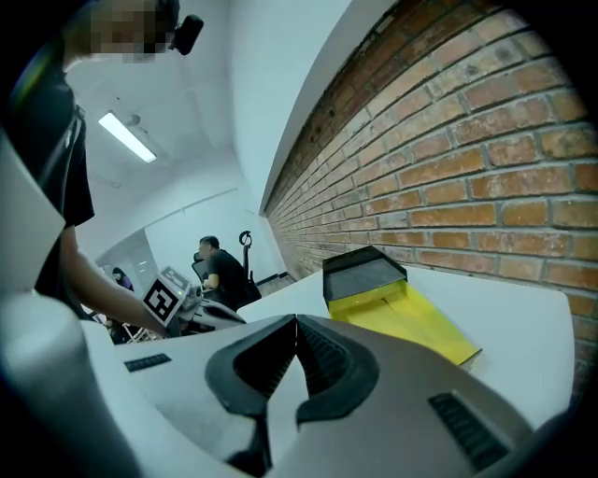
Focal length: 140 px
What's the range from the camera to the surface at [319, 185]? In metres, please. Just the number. 0.729
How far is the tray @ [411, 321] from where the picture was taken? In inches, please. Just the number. 8.4
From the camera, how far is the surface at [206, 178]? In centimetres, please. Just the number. 238.3
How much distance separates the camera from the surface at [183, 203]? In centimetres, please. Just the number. 228.1
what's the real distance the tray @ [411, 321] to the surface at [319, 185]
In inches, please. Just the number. 27.7
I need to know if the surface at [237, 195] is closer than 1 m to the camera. Nope.
